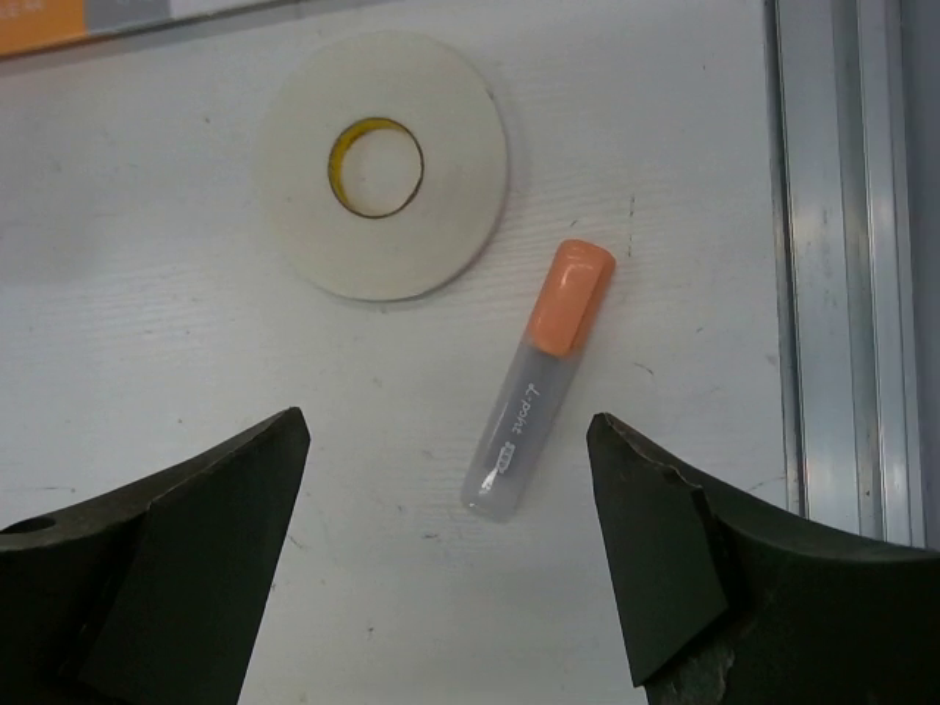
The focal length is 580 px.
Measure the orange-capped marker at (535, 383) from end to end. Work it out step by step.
Actual size: about 12.3 cm
Edges: (483, 514), (592, 245)
Size in the image = sqrt((592 - 483)^2 + (514 - 245)^2) = 290 px
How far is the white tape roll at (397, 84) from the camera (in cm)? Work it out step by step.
Actual size: about 11.0 cm
Edges: (328, 47), (438, 283)
Size in the image = sqrt((438 - 328)^2 + (283 - 47)^2) = 260 px
Distance from the camera = focal length * actual size / size in the image = 580 * 11.0 / 260 = 24.5 cm
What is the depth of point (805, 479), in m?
0.234
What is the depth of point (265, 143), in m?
0.248
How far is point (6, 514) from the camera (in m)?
0.295
